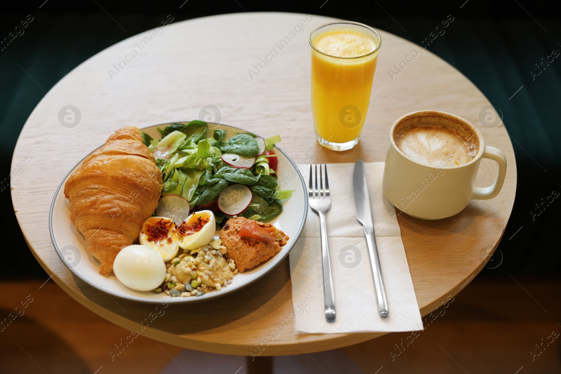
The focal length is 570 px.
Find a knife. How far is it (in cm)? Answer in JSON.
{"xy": [369, 231], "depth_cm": 57.0}
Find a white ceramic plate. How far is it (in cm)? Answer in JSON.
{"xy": [114, 287], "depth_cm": 50.5}
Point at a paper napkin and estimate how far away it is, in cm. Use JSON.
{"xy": [352, 263], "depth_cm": 54.5}
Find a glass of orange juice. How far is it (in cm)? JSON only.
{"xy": [342, 80], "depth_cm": 63.5}
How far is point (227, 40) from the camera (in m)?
0.841
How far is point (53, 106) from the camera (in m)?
0.731
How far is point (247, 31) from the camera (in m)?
0.855
